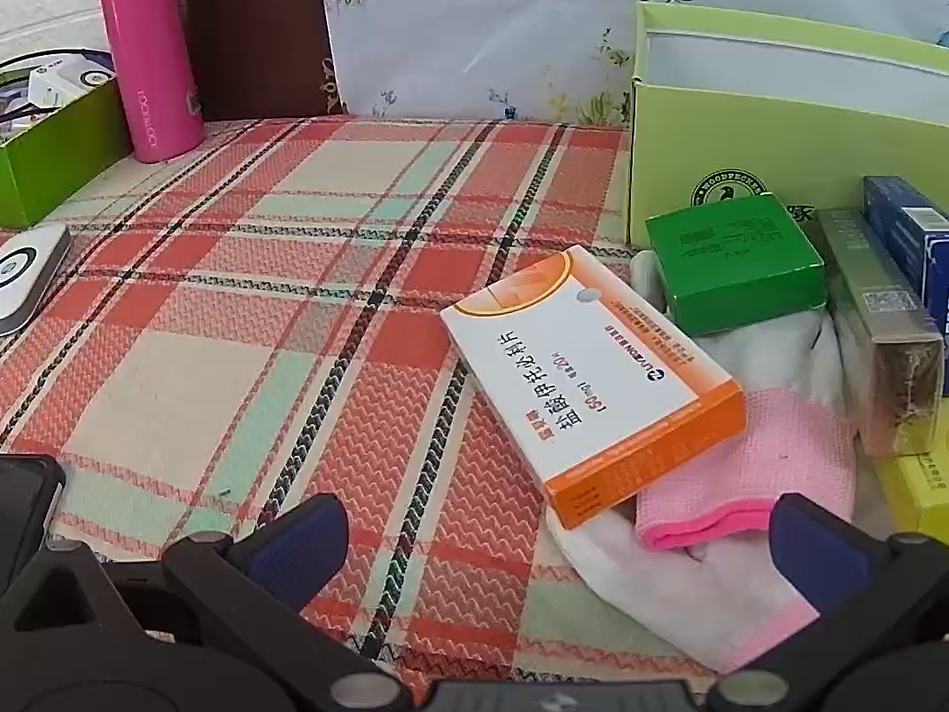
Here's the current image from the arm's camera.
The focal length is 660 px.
the dark green box @ x=736, y=261 vs the white-and-orange medicine box @ x=603, y=396, which is further away
dark green box

Give me the depth of the pink bottle. I need it in inches. Leave out the unit.
15.0

Measure the width of the white-and-orange medicine box @ x=603, y=396 from the image. I need it in inches. Leave out the unit.
2.6

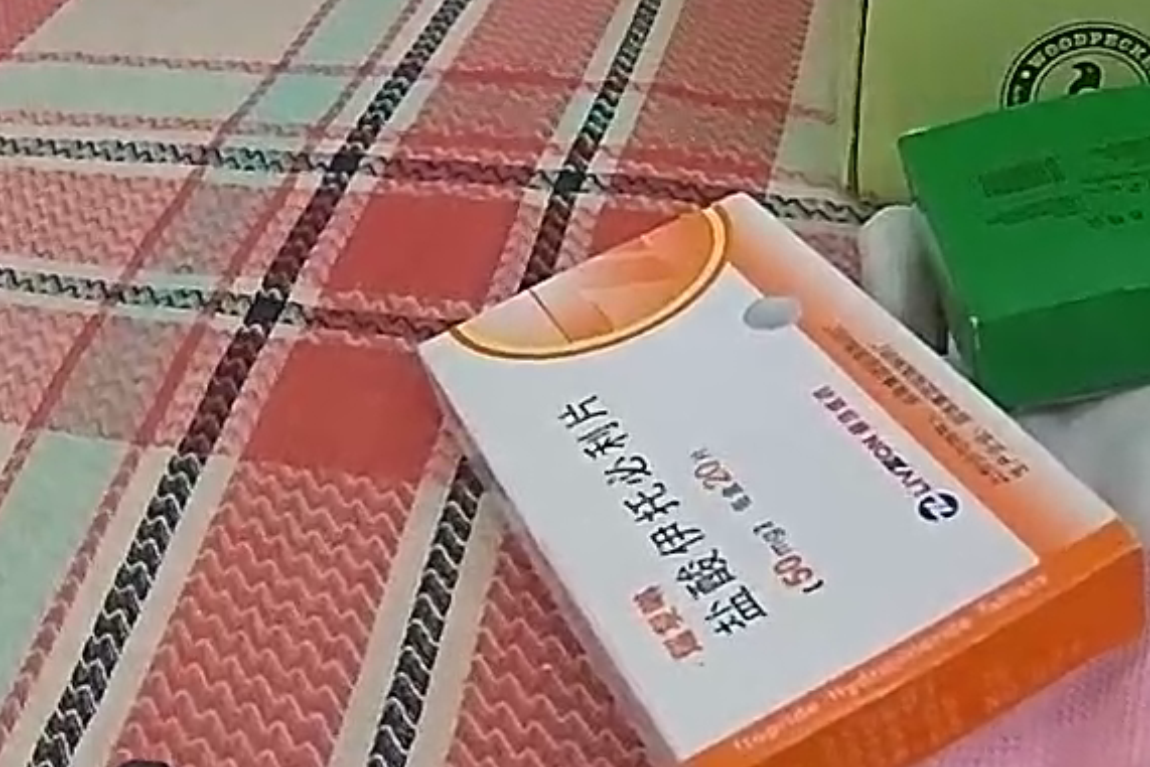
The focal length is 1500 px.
the dark green box @ x=1114, y=242 vs the white-and-orange medicine box @ x=812, y=552, which is further away
dark green box

